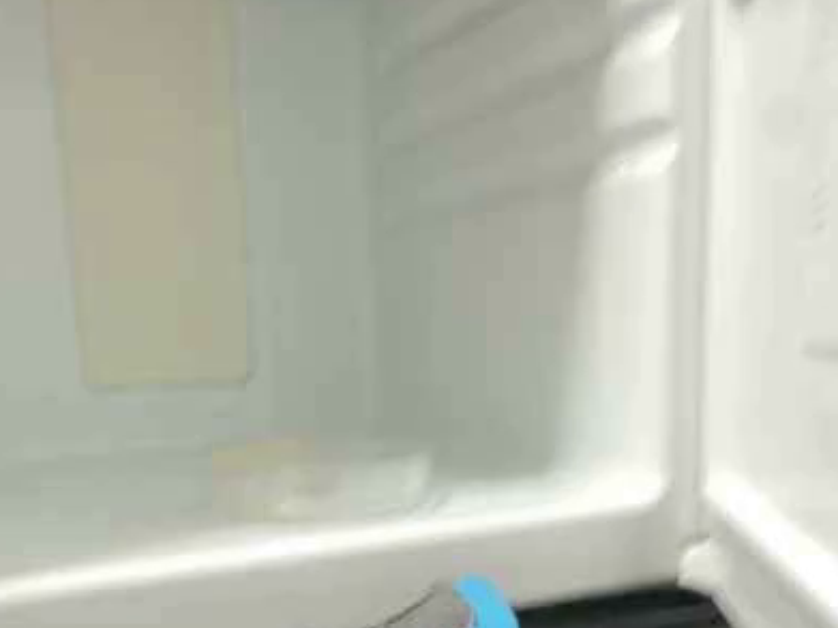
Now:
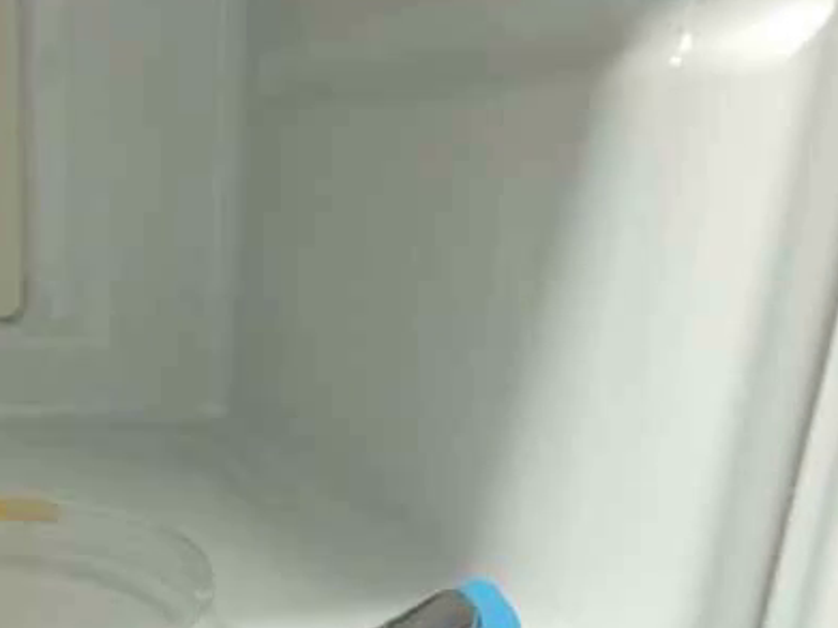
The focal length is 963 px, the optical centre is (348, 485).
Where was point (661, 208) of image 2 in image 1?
[622, 245]
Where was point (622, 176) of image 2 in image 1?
[602, 233]
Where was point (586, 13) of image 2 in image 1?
[574, 161]
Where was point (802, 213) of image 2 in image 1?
[681, 235]
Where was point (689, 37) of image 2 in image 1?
[621, 167]
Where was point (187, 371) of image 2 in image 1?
[355, 403]
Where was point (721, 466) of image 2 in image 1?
[667, 355]
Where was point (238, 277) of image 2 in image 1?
[382, 338]
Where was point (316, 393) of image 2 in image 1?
[446, 394]
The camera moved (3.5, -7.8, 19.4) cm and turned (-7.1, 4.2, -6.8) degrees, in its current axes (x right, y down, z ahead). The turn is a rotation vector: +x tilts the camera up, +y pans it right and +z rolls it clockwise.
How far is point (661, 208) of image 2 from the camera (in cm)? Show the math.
In image 1: (622, 245)
Lens distortion: small
Corrected for the turn = (622, 245) rotated by (7.1, -4.2, 6.8) degrees = (590, 151)
Disparity in x = 590 - 661 = -71 px
Pixels from centre = 590 - 348 = 242 px
Depth = (focal length * move right - pixels from centre * move ahead) / disparity = (963 * 3.5 - 242 * 19.4) / (-71) = (3370.5 - 4694.8) / (-71) = -1324.3 / (-71) = 18.7 cm
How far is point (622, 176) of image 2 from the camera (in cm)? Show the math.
In image 1: (602, 233)
Lens distortion: small
Corrected for the turn = (602, 233) rotated by (7.1, -4.2, 6.8) degrees = (572, 136)
Disparity in x = 572 - 622 = -50 px
Pixels from centre = 572 - 348 = 224 px
Depth = (focal length * move right - pixels from centre * move ahead) / disparity = (963 * 3.5 - 224 * 19.4) / (-50) = (3370.5 - 4345.6) / (-50) = -975.1 / (-50) = 19.5 cm
